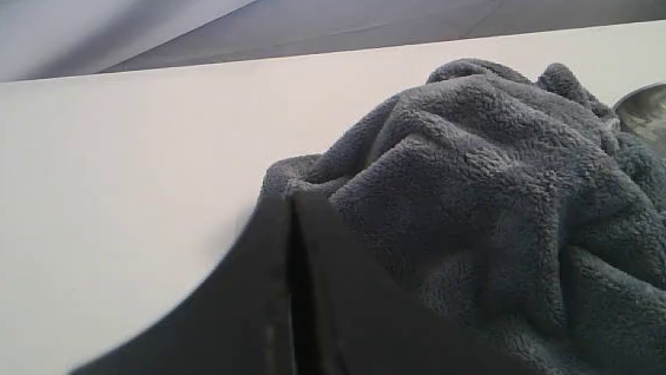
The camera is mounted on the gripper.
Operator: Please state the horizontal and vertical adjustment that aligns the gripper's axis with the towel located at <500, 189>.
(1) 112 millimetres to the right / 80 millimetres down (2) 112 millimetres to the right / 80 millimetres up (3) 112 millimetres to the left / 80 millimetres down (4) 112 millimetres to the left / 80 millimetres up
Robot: (1) 112 millimetres to the right / 80 millimetres down
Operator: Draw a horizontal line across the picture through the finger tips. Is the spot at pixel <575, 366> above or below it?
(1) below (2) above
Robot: (1) below
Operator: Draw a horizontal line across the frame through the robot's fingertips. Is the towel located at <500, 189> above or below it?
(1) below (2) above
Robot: (2) above
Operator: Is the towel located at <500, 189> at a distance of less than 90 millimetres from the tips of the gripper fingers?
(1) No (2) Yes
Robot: (1) No
